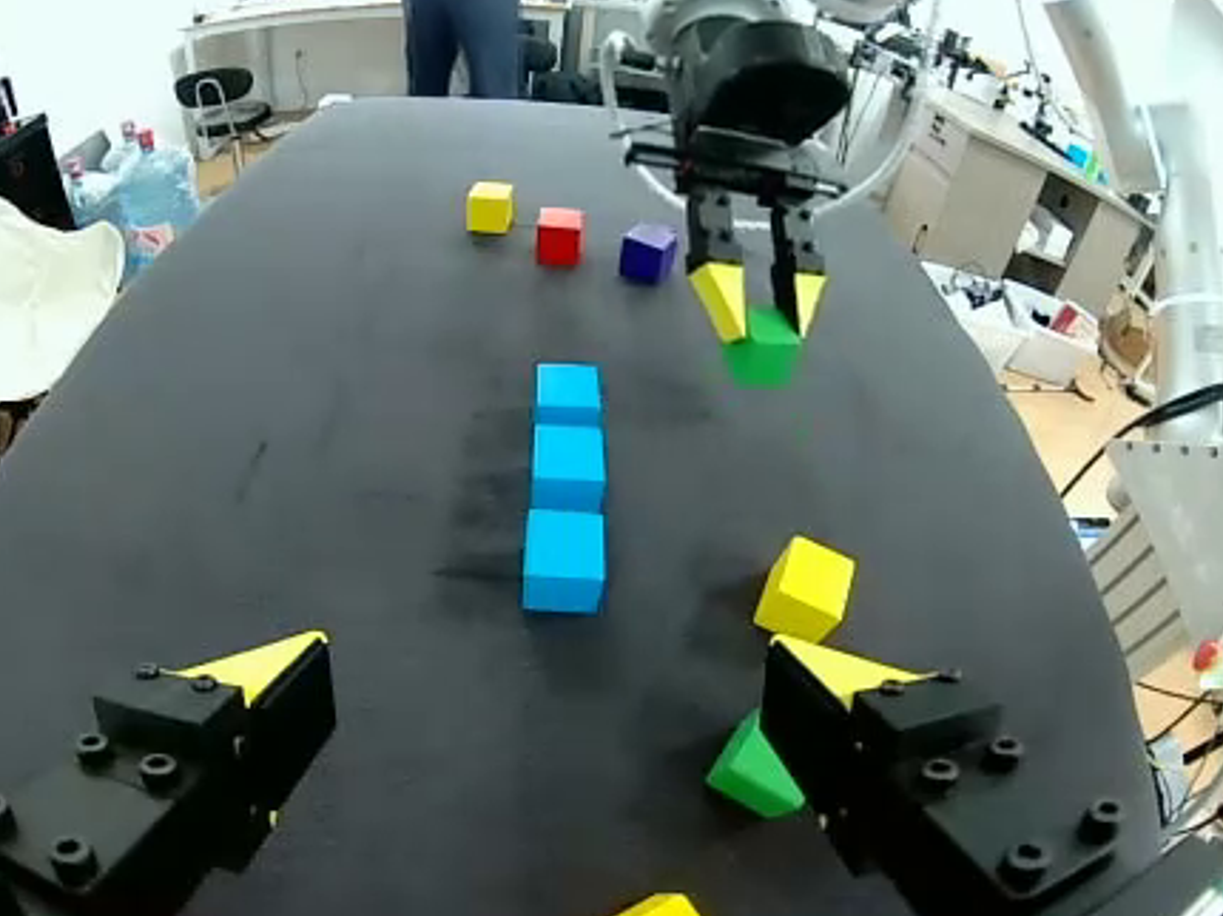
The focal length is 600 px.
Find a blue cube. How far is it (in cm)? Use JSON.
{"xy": [564, 541], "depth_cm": 22.6}
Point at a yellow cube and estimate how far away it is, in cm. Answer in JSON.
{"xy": [812, 576], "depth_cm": 22.0}
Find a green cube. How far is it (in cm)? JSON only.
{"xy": [749, 769], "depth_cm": 16.6}
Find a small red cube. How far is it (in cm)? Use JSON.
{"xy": [558, 226], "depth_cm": 39.9}
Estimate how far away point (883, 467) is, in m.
0.305
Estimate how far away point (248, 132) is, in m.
1.887
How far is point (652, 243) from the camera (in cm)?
39.0
